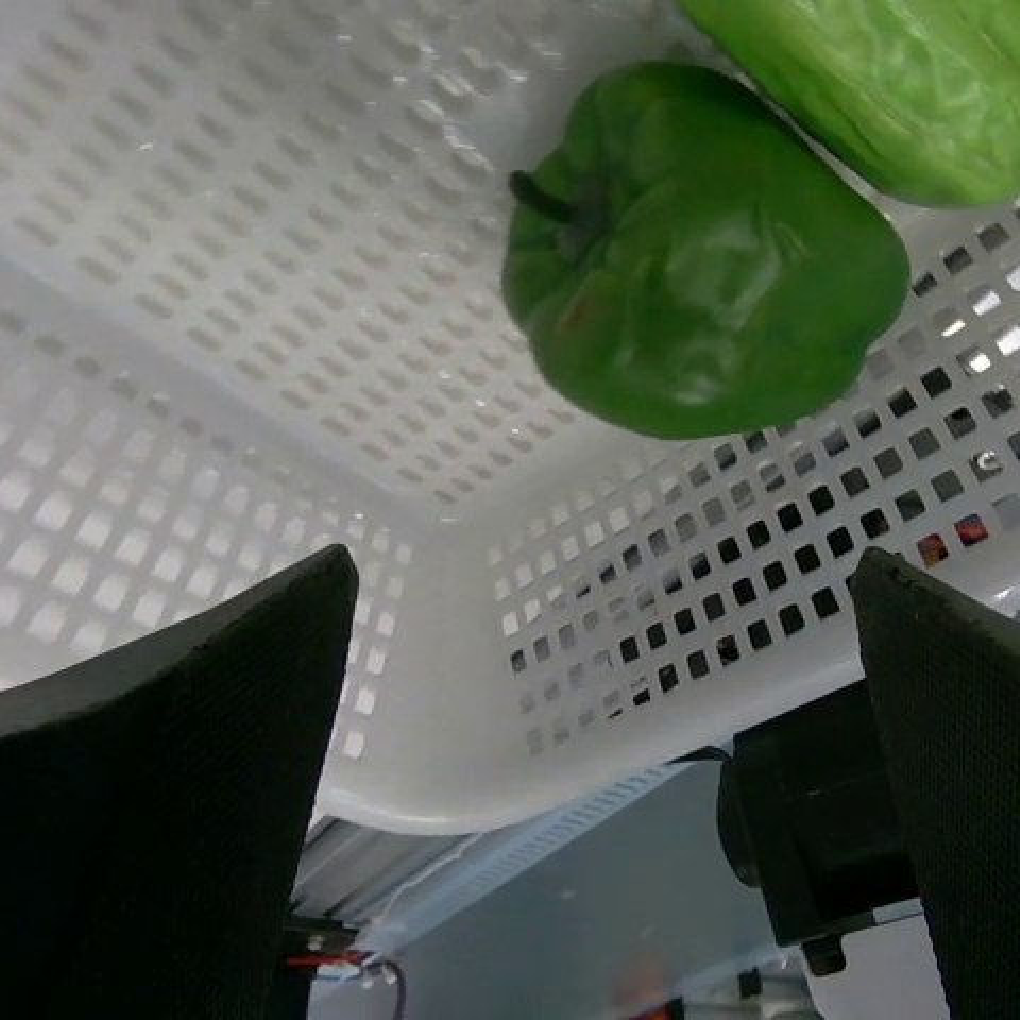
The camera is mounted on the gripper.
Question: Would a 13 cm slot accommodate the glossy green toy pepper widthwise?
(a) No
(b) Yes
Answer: b

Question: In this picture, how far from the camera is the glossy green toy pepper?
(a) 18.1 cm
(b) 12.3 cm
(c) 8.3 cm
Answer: a

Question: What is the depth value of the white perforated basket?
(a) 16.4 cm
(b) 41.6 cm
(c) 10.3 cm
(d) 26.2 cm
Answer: d

